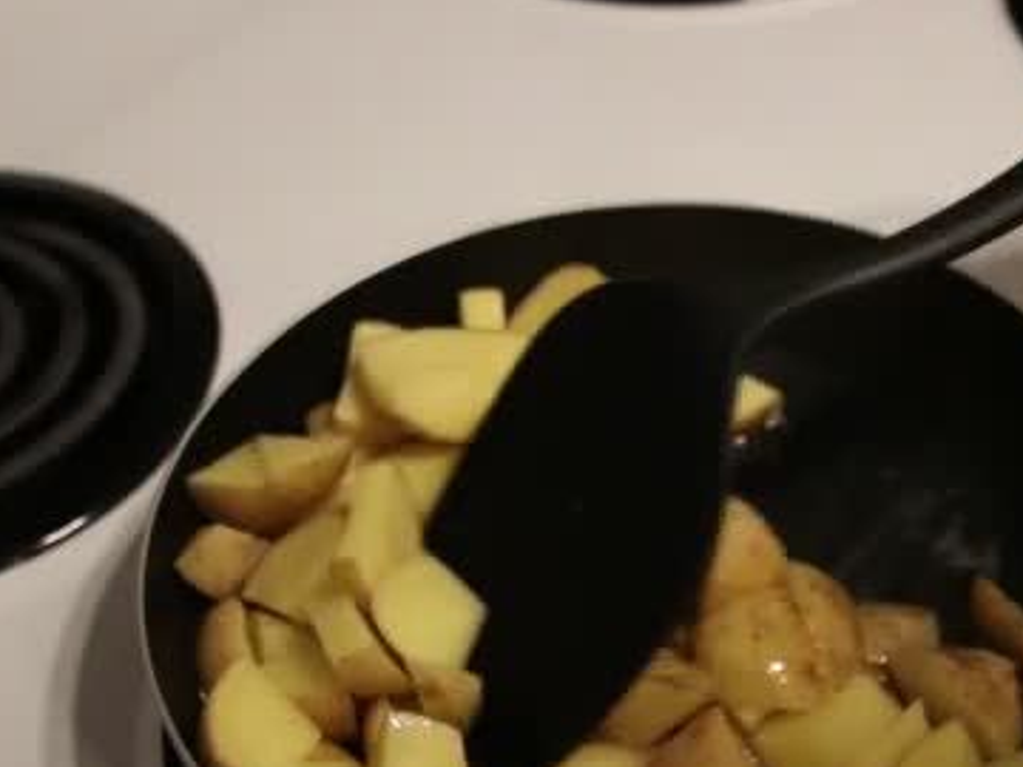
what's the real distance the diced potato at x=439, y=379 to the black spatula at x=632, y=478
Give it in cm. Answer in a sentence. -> That's roughly 5.7 cm.
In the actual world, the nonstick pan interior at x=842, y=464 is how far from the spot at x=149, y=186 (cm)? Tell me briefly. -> Around 21.9 cm, point to point.
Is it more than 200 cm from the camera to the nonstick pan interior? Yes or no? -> No
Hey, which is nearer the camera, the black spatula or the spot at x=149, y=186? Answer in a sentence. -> The black spatula is nearer the lens.
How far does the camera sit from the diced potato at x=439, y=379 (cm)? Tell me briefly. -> 73.5 cm, roughly.
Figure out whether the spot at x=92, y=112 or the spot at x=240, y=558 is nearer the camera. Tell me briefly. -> Closer: the spot at x=240, y=558
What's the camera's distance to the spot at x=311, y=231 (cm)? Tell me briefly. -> Close to 82.3 cm.
